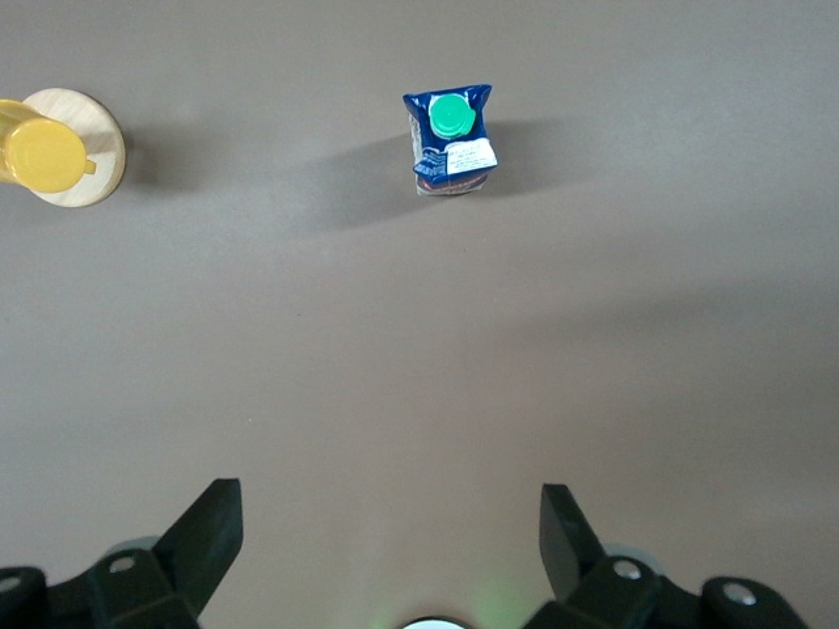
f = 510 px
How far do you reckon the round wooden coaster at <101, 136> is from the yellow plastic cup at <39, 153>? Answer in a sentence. Taking depth into account, the round wooden coaster at <101, 136> and the yellow plastic cup at <39, 153> are 14.1 centimetres apart.
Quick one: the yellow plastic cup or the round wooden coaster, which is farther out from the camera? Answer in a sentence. Between the yellow plastic cup and the round wooden coaster, the one that lies farther from the camera is the round wooden coaster.
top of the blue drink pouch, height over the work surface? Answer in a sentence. Measured up from the work surface, the highest point of the blue drink pouch is at 20.3 centimetres.
